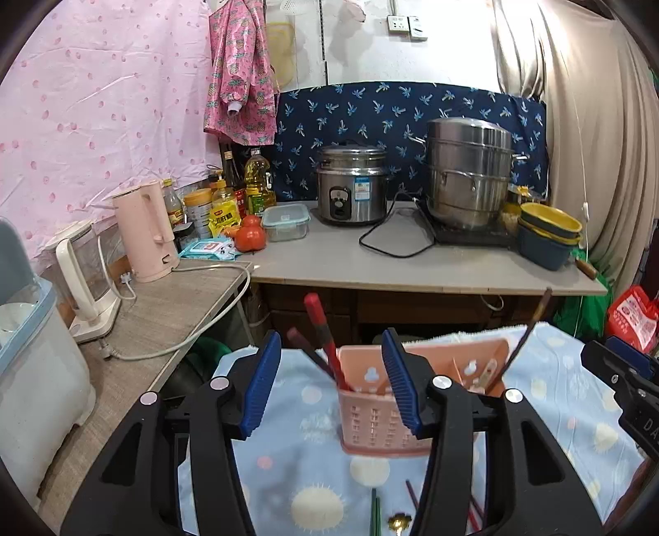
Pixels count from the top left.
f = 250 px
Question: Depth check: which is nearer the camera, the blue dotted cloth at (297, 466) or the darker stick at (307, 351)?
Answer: It looks like the darker stick is nearer.

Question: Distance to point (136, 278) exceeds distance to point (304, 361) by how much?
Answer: 16 centimetres behind.

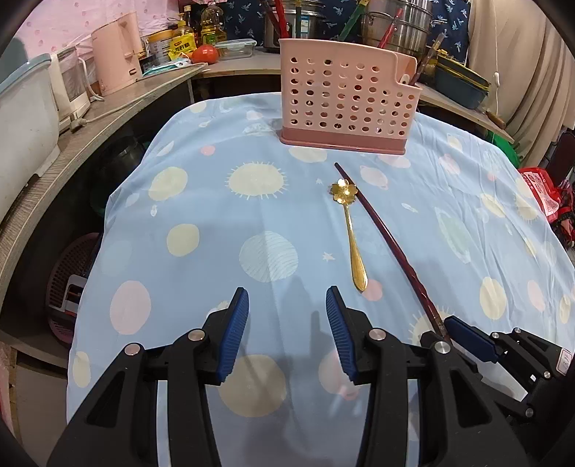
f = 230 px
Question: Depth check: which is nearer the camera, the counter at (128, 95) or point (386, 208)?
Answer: It looks like point (386, 208) is nearer.

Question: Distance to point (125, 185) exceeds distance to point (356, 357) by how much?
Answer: 16 centimetres behind.

